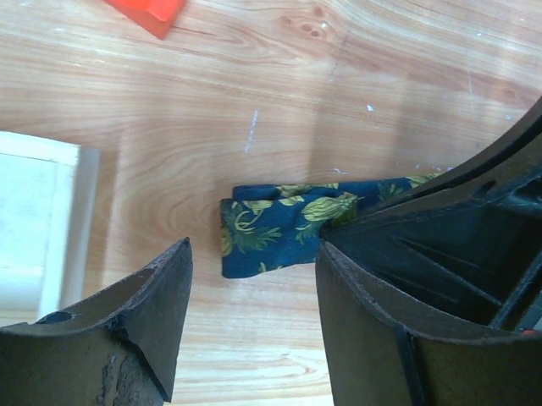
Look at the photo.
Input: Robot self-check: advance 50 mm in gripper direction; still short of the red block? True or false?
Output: True.
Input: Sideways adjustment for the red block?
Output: 41 mm to the left.
